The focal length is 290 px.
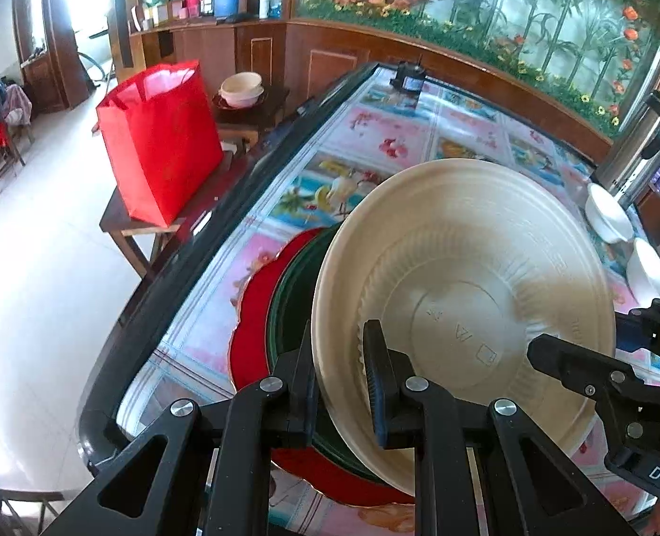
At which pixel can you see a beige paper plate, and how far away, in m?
(463,292), 0.142 m

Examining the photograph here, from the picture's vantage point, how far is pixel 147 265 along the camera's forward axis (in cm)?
75.1

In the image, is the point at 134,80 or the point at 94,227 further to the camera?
the point at 94,227

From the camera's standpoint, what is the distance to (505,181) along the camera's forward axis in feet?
0.391

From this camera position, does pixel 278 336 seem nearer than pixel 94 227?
Yes

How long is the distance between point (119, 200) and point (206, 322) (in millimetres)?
642

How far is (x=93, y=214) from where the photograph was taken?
1129 mm

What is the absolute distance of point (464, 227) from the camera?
0.454 feet

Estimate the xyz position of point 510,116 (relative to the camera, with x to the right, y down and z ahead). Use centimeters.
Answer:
(41.4, -34.9, 51.3)

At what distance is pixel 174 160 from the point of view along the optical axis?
0.486 metres

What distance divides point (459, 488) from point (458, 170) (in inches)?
4.93

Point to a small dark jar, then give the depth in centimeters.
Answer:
(409,78), 45.3 centimeters

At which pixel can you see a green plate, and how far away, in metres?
[293,292], 0.154 metres

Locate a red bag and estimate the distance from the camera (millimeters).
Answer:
[162,140], 431 millimeters

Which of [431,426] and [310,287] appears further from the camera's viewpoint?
[310,287]

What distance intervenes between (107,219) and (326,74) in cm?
112.9

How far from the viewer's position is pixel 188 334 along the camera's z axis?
0.200 metres

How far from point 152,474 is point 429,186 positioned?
0.147 m

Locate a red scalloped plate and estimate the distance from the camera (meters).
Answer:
(255, 311), 0.174 meters

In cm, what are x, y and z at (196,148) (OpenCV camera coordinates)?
(-28.3, -24.9, 53.1)

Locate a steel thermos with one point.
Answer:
(638, 149)

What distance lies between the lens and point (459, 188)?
12.7 cm

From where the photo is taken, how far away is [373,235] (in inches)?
4.66
